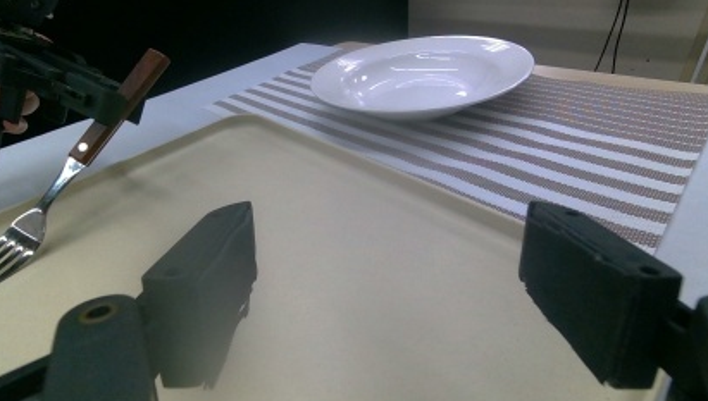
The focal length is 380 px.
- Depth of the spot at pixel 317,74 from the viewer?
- That's 39 centimeters.
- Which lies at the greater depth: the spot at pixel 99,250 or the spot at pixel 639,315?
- The farther one is the spot at pixel 99,250.
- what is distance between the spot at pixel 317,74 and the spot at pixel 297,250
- Roughly 23 centimeters.
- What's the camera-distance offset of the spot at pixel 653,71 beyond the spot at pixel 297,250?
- Around 98 centimeters deeper.
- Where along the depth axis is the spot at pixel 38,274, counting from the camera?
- Looks like 24 centimeters.
